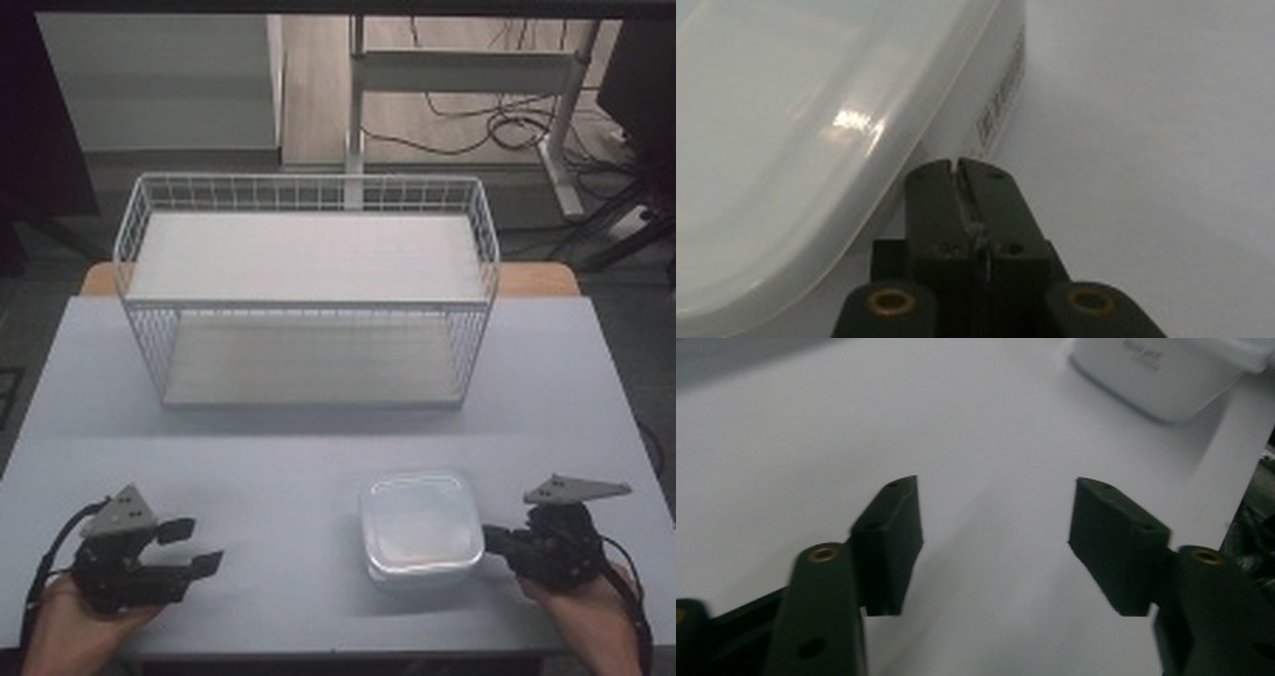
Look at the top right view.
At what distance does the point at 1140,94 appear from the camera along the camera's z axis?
0.502ft

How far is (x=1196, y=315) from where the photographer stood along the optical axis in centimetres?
12.9

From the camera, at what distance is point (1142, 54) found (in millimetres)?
158

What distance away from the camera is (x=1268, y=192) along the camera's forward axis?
5.44 inches

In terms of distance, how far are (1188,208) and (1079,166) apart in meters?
0.026

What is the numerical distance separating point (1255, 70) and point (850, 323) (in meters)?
0.125

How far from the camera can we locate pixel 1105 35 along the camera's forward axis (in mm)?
162

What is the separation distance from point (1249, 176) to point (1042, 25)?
6.6 centimetres

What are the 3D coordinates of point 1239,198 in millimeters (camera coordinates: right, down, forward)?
(59, 7, 138)

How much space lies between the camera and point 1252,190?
0.139 metres

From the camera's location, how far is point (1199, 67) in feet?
0.506

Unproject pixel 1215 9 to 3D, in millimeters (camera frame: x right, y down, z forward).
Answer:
(62, -42, 161)

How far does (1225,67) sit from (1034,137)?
0.050m

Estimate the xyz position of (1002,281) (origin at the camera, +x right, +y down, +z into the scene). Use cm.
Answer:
(0.3, 1.5, 8.0)

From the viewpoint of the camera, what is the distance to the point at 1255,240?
134 mm

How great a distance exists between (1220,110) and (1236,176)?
18 mm

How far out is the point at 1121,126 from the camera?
0.150m

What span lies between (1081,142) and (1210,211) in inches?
1.31
